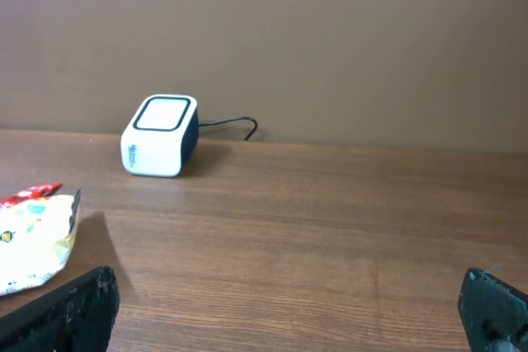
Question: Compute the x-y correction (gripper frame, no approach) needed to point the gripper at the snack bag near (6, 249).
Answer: The alignment correction needed for the snack bag near (6, 249) in gripper coordinates is 25.0 cm left and 13.4 cm down.

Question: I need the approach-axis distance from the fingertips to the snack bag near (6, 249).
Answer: The approach depth from the fingertips to the snack bag near (6, 249) is about 17.3 cm.

